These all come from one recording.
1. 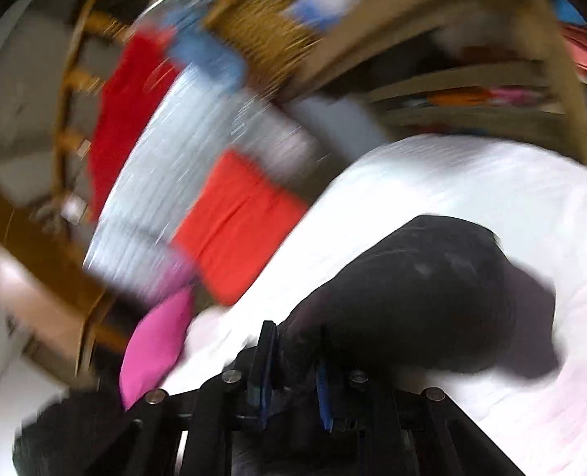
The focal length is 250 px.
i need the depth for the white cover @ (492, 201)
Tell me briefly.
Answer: 198 millimeters, roughly.
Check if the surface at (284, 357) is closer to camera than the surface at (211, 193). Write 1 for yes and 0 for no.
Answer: 1
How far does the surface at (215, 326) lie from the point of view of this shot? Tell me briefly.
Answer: Roughly 602 millimeters from the viewpoint.
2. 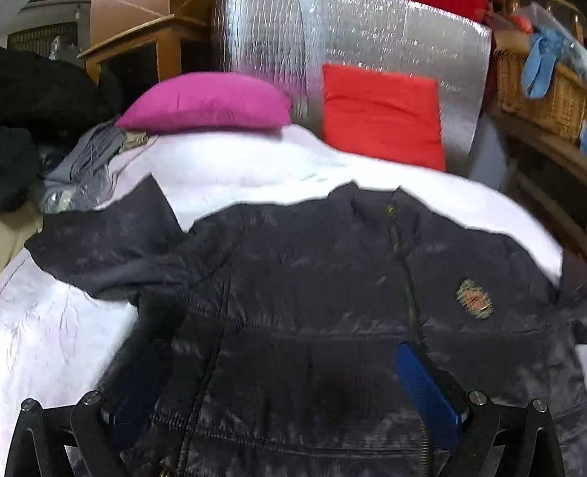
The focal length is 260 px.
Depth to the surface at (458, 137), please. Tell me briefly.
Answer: 752 millimeters, roughly.
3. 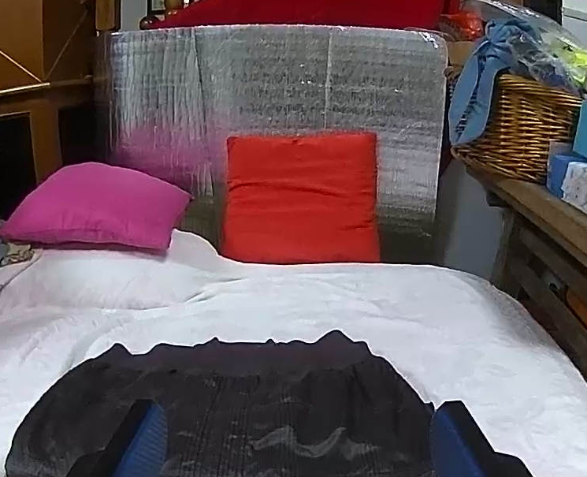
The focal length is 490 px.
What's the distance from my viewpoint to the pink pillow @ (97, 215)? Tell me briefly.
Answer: Maybe 921 millimeters.
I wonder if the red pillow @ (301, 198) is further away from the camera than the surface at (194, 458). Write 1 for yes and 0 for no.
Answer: 1
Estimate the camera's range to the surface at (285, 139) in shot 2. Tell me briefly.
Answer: 517 millimeters.
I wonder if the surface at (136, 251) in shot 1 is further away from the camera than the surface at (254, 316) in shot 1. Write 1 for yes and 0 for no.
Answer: 1
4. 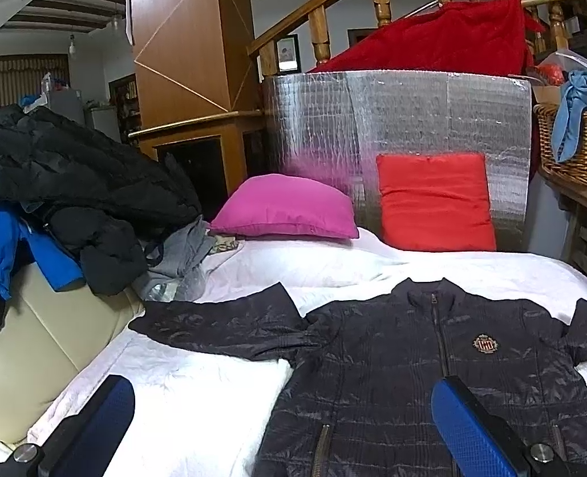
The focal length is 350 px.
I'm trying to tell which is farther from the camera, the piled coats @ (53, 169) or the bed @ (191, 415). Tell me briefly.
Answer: The piled coats are the more distant one.
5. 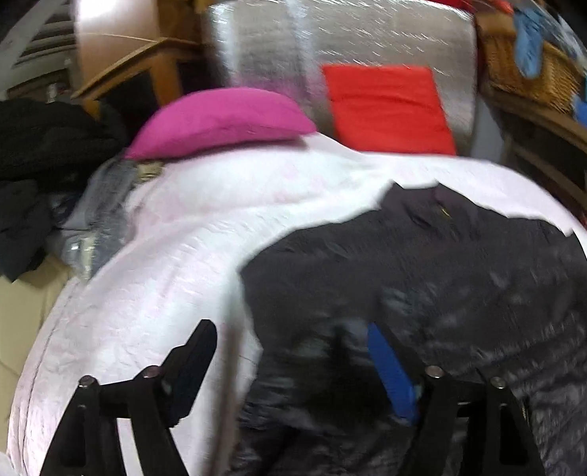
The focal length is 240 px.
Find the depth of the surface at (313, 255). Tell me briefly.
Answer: It's 260 millimeters away.
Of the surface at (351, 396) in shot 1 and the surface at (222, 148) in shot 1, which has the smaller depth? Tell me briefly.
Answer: The surface at (351, 396) in shot 1 is nearer.
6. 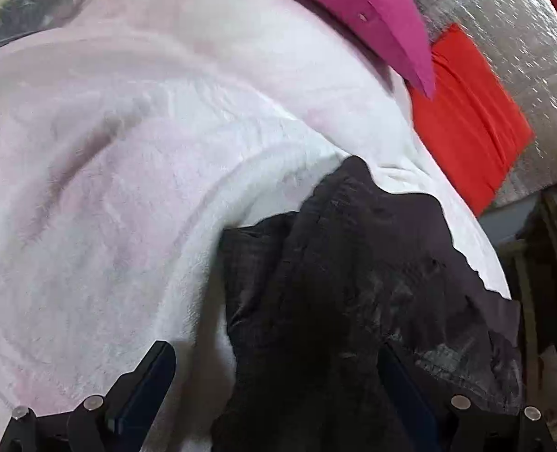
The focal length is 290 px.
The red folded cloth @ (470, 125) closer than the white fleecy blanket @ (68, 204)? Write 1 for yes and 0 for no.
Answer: 0
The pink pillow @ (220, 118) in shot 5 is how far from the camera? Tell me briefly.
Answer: That's 400 millimeters.
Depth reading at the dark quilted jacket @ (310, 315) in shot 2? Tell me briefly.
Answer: About 213 millimeters.
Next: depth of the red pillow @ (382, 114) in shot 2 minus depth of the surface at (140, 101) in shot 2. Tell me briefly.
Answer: Roughly 216 millimeters farther from the camera.
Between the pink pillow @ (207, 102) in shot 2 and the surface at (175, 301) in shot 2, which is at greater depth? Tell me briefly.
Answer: I'd go with the pink pillow @ (207, 102) in shot 2.
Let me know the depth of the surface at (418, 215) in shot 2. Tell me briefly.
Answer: 349 millimeters from the camera.
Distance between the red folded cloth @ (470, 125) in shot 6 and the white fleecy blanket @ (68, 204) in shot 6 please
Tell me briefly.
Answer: roughly 713 millimeters
